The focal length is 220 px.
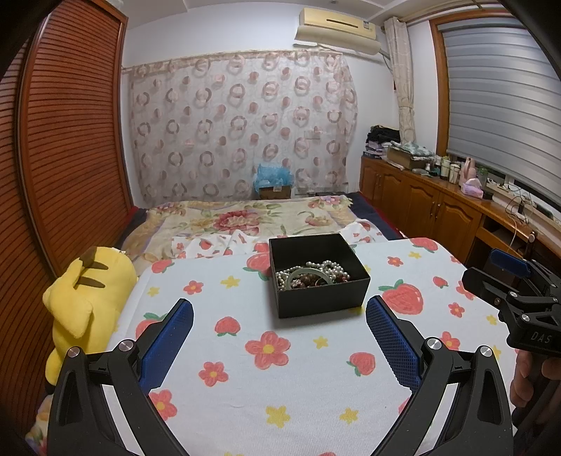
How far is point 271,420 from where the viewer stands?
162 mm

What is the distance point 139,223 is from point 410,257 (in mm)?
1246

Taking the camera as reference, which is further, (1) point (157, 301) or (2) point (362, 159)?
(2) point (362, 159)

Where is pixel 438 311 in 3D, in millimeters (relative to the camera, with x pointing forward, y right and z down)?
(268, 258, 118)

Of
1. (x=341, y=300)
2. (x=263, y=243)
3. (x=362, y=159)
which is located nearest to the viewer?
(x=341, y=300)

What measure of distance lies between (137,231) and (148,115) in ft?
4.588

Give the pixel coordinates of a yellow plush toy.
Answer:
[88,302]

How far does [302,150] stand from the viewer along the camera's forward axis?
202.7cm

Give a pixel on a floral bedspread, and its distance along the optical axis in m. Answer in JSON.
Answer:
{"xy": [245, 221], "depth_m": 1.209}

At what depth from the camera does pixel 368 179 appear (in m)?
2.114

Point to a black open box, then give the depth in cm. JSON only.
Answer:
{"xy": [323, 300], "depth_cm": 27.5}

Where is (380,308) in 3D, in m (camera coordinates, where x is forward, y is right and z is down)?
(0.094, 0.049, 0.034)

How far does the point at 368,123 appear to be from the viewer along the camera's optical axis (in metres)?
1.958

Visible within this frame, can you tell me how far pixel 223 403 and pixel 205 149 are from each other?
6.805 ft

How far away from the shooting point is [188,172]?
6.301 ft

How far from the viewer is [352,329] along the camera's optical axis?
264 mm

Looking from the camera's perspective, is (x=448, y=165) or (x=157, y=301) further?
(x=448, y=165)

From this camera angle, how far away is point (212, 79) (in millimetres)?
1533

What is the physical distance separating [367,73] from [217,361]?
2606mm

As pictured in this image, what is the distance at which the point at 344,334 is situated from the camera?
25.8 cm
